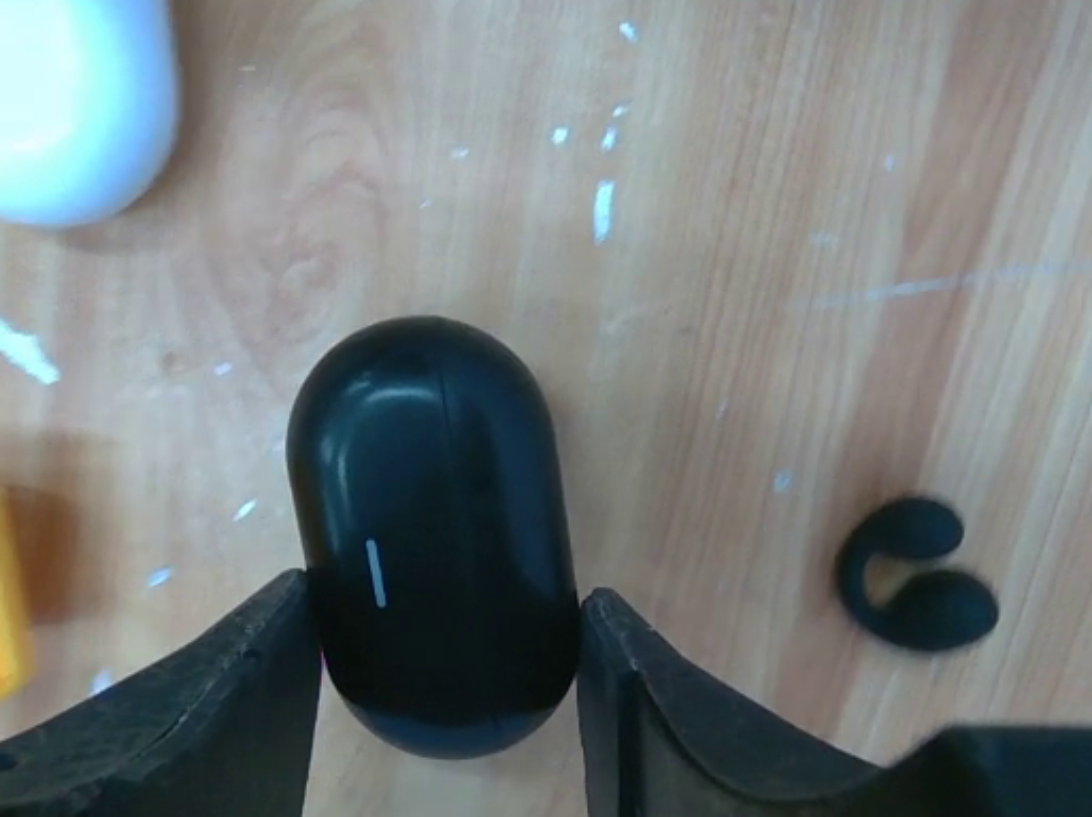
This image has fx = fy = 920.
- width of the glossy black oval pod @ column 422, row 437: 3.7 cm
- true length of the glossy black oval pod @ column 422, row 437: 6.4 cm
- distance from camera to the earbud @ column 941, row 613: 14.8 cm
